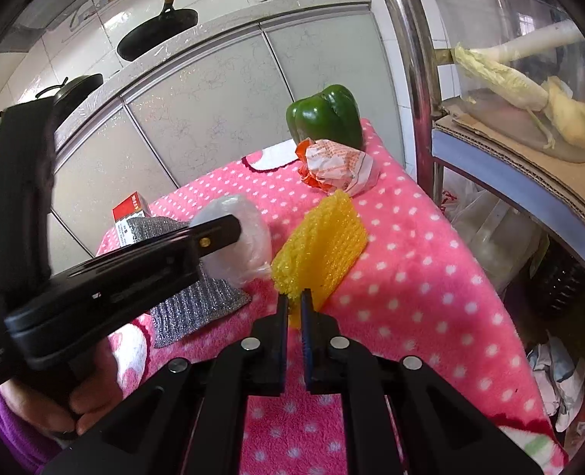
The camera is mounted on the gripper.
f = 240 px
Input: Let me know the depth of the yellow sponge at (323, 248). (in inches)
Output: 5 inches
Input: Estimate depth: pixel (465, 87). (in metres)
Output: 0.18 metres
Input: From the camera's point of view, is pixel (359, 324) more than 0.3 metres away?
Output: no
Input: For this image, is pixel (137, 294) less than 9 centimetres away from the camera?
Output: yes
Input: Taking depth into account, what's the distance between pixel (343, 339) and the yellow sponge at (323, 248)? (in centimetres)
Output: 6 centimetres
